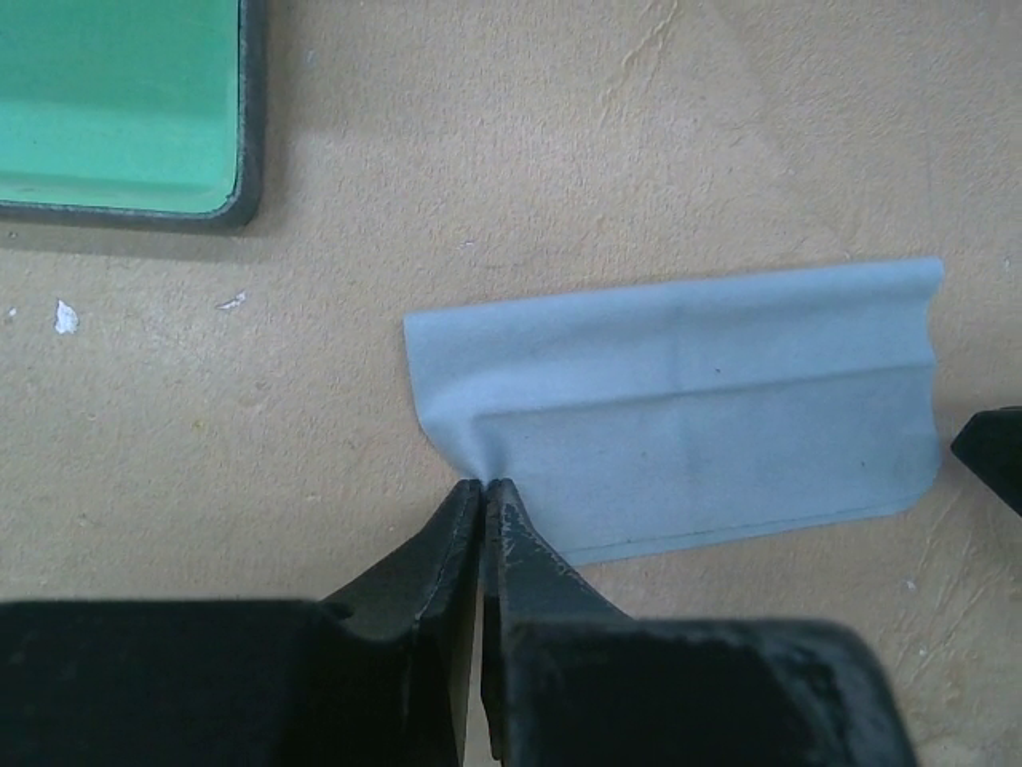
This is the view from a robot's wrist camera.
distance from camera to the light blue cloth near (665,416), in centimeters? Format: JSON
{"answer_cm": 15.7}

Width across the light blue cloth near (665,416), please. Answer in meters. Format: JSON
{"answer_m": 0.068}

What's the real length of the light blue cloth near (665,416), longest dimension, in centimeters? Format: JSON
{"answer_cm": 13.3}

